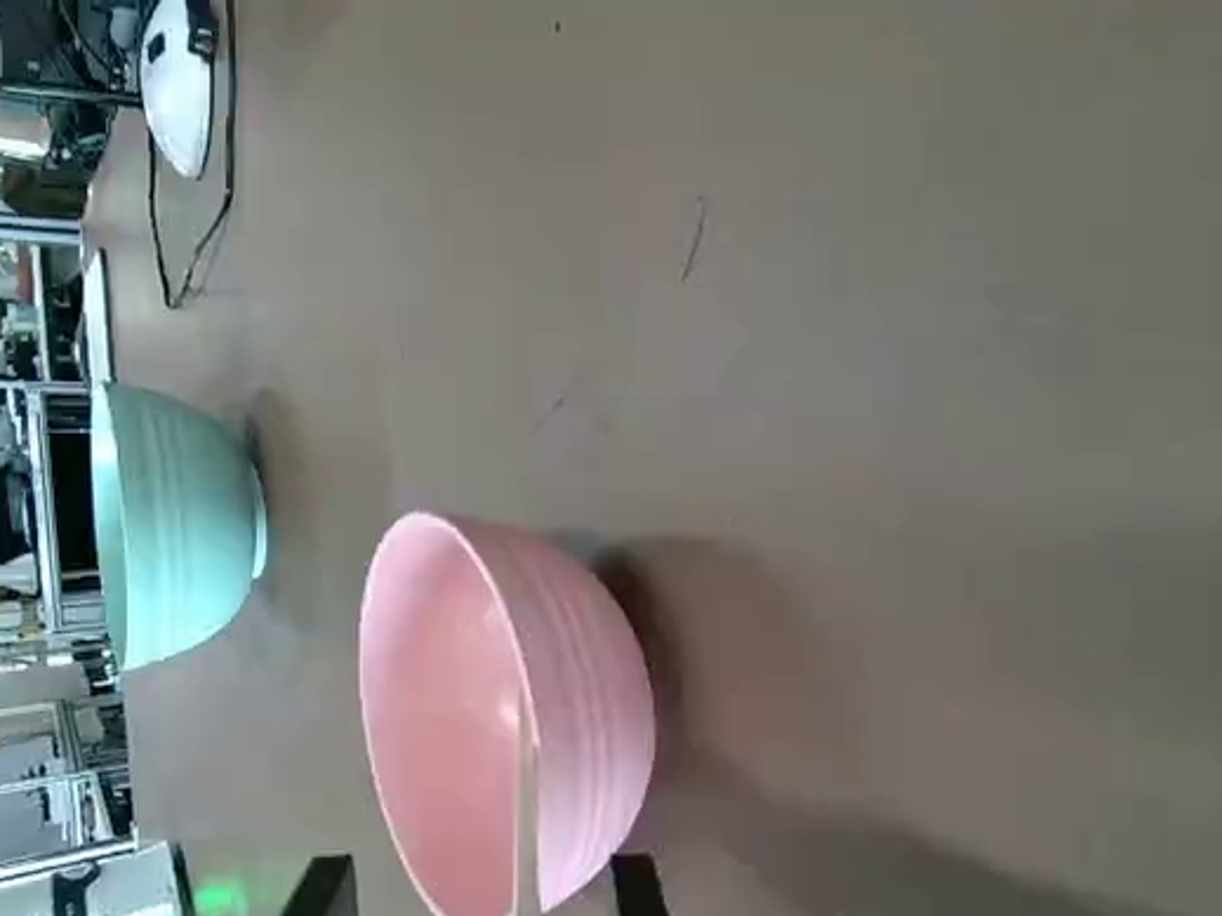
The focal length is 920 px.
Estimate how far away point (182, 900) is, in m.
1.135
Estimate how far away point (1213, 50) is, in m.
0.131
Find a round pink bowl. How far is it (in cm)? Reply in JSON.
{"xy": [455, 648], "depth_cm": 30.5}
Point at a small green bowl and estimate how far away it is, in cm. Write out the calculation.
Pixel: (180, 505)
Edge pixels: (166, 397), (194, 645)
Size in pixels = sqrt((194 - 166)^2 + (645 - 397)^2) = 250 px
True size: about 16.5 cm
Depth = focal length * true size / size in pixels = 920 * 16.5 / 250 = 60.7 cm
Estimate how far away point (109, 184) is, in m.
1.233
